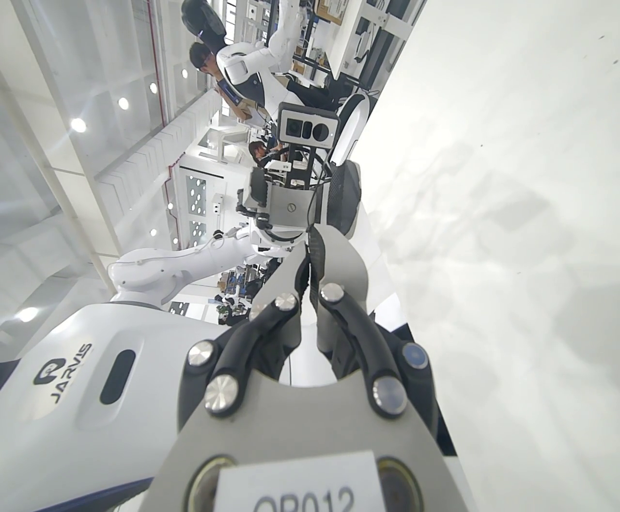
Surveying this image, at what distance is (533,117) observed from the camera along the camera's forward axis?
18.9 centimetres

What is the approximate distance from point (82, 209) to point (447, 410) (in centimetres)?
459.7

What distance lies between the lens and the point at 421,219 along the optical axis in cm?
30.1

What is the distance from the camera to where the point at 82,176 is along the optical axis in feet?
9.364

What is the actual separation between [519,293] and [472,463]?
0.154 meters

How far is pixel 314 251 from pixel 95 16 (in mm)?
4787

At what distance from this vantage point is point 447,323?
237mm

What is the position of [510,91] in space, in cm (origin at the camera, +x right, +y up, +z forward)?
(18.0, 14.5, 21.1)

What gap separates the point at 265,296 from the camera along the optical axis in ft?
0.293

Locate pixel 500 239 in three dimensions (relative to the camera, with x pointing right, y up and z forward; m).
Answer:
(0.162, 0.000, 0.200)

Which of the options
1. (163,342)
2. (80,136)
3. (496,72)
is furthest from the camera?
(80,136)

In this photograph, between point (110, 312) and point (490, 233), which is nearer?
point (490, 233)

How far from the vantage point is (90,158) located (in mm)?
3070

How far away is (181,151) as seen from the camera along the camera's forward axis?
4.443 m

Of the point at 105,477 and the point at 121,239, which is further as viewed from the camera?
the point at 121,239

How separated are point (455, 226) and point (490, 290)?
0.079 metres

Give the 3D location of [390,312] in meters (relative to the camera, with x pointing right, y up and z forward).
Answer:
(0.213, -0.242, 0.718)

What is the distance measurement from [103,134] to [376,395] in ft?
15.781

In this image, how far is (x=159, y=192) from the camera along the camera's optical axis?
4.336 meters

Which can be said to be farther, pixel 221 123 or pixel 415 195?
pixel 221 123

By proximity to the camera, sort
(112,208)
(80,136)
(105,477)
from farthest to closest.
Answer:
1. (112,208)
2. (80,136)
3. (105,477)

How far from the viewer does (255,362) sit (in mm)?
68

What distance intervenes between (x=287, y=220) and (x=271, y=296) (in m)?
0.132
